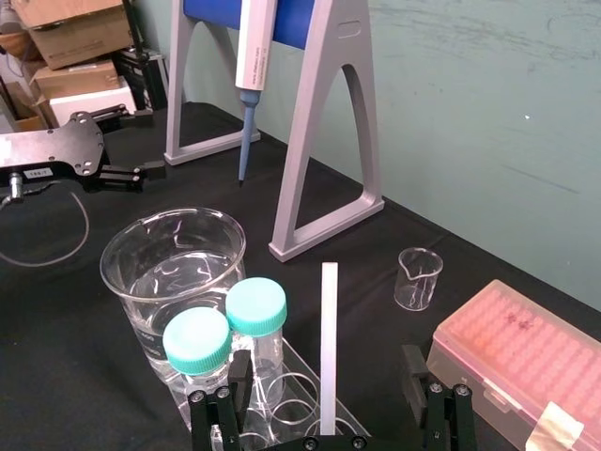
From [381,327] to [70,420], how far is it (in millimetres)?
261

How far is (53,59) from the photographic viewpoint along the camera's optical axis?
1.481 metres

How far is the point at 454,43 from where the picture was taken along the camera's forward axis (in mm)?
603

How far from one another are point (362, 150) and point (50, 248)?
0.382 meters

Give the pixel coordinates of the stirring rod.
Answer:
[329,329]

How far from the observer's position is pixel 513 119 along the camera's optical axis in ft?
1.913

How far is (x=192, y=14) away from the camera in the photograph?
0.461 metres

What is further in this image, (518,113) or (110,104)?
(110,104)

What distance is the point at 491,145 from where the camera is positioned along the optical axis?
0.627m

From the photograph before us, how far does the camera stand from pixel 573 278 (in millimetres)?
615

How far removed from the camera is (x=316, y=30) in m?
0.300

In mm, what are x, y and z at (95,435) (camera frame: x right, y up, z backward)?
(-152, -149, -267)

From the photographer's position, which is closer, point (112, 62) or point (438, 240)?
point (438, 240)

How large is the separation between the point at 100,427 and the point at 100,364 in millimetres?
56

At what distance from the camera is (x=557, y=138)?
546mm

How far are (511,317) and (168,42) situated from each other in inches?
63.49

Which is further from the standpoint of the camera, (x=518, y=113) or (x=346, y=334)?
(x=518, y=113)

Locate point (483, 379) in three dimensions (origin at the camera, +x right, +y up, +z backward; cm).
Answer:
(12.3, -10.2, -25.2)
